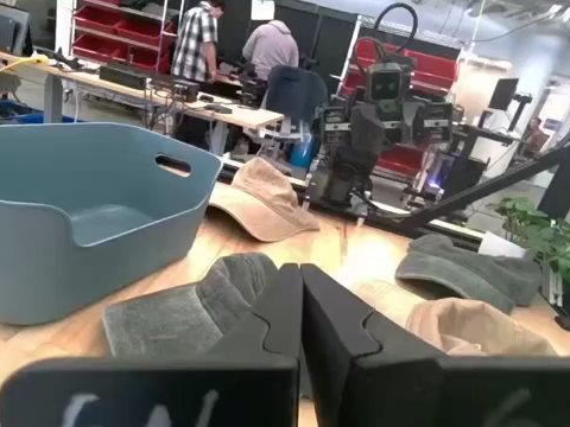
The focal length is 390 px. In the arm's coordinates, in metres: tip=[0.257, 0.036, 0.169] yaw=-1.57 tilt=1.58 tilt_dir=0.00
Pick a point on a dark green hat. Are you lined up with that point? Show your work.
Dark green hat: at (203, 301)
Where the gripper would land if lowered vertically: below the picture
Gap right in the picture ≈ -0.031 m
Gap up in the picture ≈ 0.185 m
Picture right, in the arm's axes = (cos(yaw), sin(yaw)) = (cos(-1.57), sin(-1.57)) = (0.001, -1.000)
Picture up, in the arm's axes = (-sin(yaw), cos(yaw)) = (1.000, 0.001)
Move = gap right * picture right + gap up * picture up = -0.031 * (0.001, -1.000) + 0.185 * (1.000, 0.001) = (0.185, 0.031) m
Goal = tip + move = (0.257, 0.036) + (0.185, 0.031) = (0.442, 0.067) m
Length of the move = sqrt(0.185^2 + 0.031^2) = 0.188 m
Lined up (within 0.02 m)? 0.188 >= 0.02, so no
